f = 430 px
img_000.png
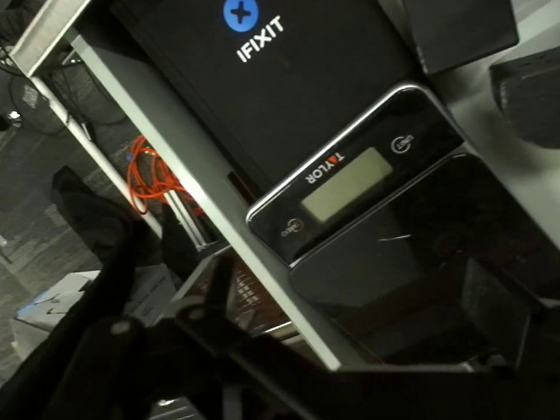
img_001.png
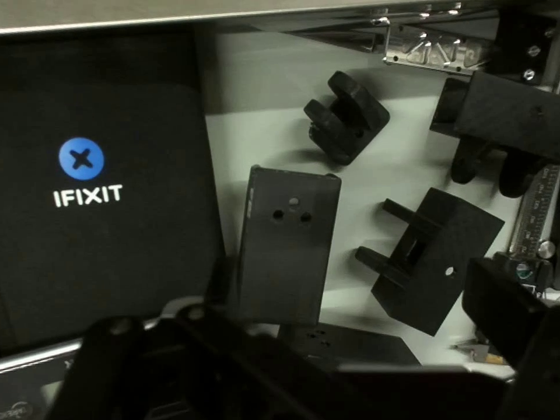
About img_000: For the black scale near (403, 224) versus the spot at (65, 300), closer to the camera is the black scale near (403, 224).
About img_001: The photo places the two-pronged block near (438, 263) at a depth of 24 centimetres.
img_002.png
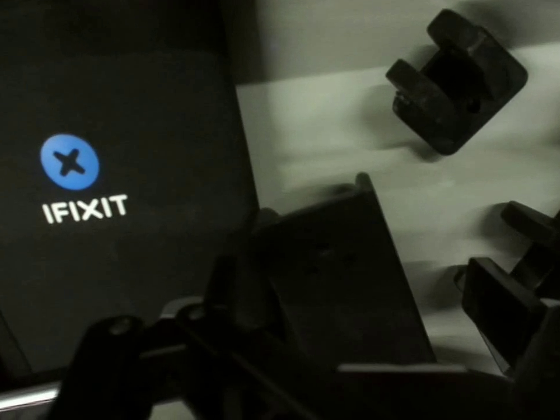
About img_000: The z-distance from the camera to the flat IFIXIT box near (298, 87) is 27 centimetres.
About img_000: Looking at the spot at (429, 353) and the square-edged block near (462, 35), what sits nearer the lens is the square-edged block near (462, 35).
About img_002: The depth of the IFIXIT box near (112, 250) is 17 centimetres.
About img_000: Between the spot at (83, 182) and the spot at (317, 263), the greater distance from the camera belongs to the spot at (83, 182).
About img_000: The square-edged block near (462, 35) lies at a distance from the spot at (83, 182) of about 140 centimetres.
